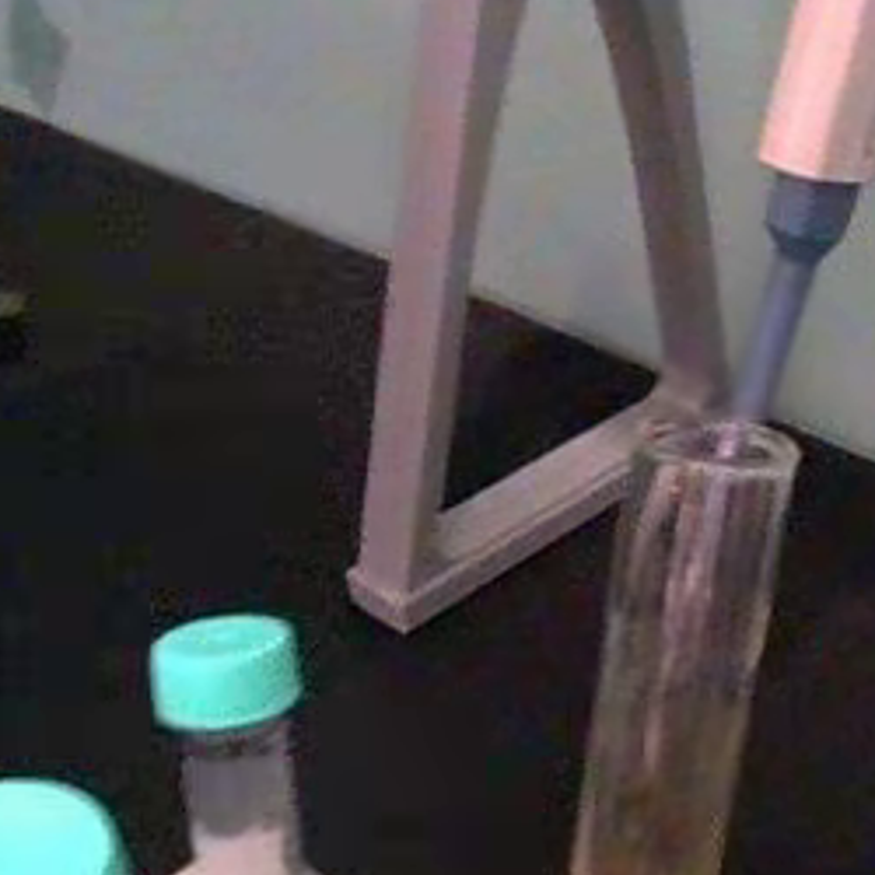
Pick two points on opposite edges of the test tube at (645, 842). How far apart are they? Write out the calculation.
Real span ~ 1.7 cm
Edges: (579, 830), (720, 856)
Span in the image = sqrt((720 - 579)**2 + (856 - 830)**2) = 143 px
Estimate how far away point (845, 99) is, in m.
0.256
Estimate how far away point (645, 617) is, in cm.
15.3
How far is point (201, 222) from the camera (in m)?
0.669
